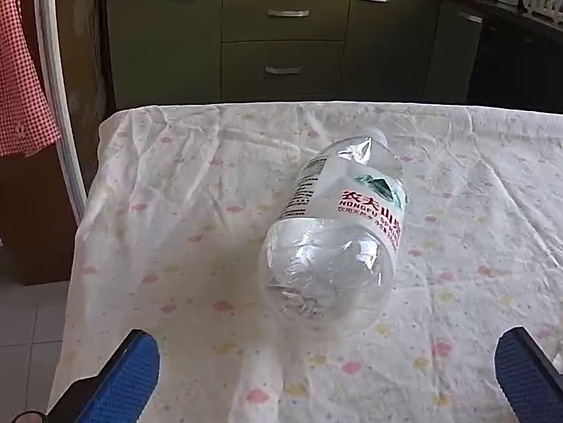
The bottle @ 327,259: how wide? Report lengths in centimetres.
6.0 centimetres
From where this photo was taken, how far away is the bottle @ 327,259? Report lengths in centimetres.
19.1 centimetres
